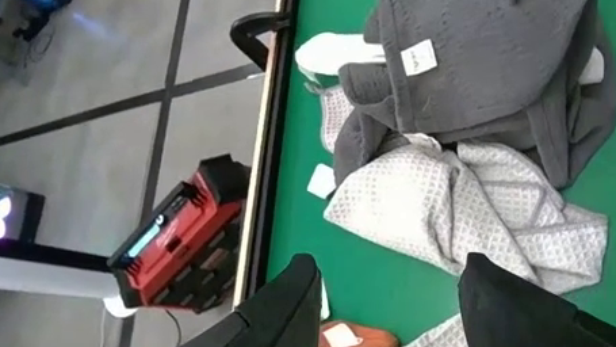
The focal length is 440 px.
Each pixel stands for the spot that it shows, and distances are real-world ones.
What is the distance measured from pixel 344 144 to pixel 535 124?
19.0 cm

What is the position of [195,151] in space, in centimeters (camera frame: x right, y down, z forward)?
(-48.4, -9.4, 197.6)

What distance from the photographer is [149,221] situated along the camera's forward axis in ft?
4.337

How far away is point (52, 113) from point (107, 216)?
3.335ft

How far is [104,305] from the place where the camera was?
6.468 feet

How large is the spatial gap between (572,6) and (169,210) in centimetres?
118.9

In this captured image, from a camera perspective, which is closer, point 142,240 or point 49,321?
point 142,240

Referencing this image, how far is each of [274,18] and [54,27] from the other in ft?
10.260

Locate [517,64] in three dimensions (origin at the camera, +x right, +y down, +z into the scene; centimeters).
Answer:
(16.2, -8.4, 32.9)

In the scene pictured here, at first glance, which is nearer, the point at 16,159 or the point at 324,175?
the point at 324,175

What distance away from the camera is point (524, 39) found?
1.037ft

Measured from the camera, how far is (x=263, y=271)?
51.2 centimetres

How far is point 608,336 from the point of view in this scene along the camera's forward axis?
59 millimetres

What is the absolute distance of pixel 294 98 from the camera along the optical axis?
1.916ft

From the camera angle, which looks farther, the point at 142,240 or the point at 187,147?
the point at 187,147

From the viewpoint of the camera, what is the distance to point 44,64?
3057 millimetres

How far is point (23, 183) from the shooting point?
8.799ft

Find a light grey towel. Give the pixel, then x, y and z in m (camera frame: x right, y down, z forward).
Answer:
[454, 197], at (0.133, 0.021, 0.387)
